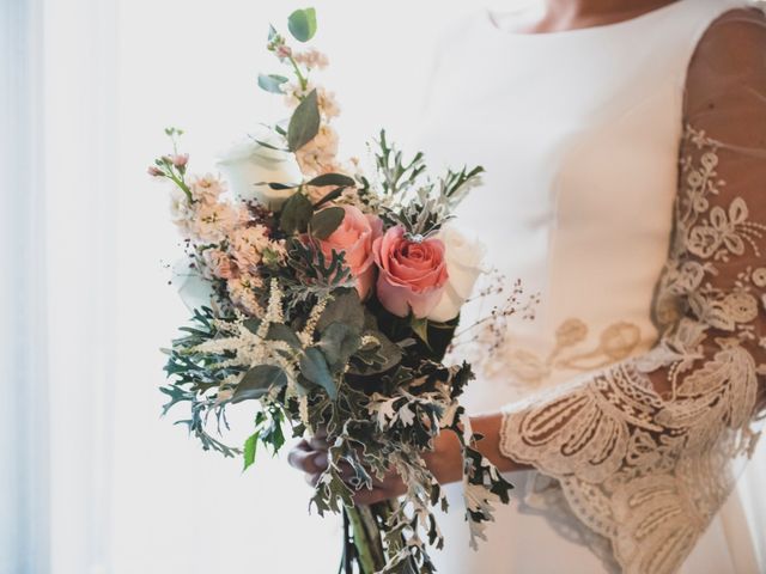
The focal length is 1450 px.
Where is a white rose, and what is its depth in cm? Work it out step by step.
Position in the image: (459, 272)
Endpoints: (448, 319), (464, 233)
Apparent span = sqrt((464 - 448)^2 + (319 - 233)^2) = 87 px
Actual span: about 6.1 cm
Distance from the camera = focal length * actual span / apparent span = 1450 * 6.1 / 87 = 101.7 cm
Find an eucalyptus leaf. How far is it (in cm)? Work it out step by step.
Position in the image: (304, 122)
Endpoints: (293, 151), (315, 90)
Apparent span = sqrt((315 - 293)^2 + (151 - 90)^2) = 65 px
Actual span: about 4.2 cm
Distance from the camera = focal length * actual span / apparent span = 1450 * 4.2 / 65 = 93.7 cm
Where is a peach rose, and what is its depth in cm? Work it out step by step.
Position in the image: (409, 273)
Endpoints: (397, 226), (420, 317)
Apparent span = sqrt((420 - 397)^2 + (317 - 226)^2) = 94 px
Actual span: about 6.2 cm
Distance from the camera = focal length * actual span / apparent span = 1450 * 6.2 / 94 = 95.6 cm
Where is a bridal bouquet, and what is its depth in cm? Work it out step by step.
Position in the image: (332, 315)
Endpoints: (269, 32), (408, 568)
Apparent span = sqrt((408 - 269)^2 + (568 - 32)^2) = 554 px
Actual span: about 36.8 cm
Distance from the camera = focal length * actual span / apparent span = 1450 * 36.8 / 554 = 96.3 cm
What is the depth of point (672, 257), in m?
1.214
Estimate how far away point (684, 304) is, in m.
1.194
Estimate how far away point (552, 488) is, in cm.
117.3
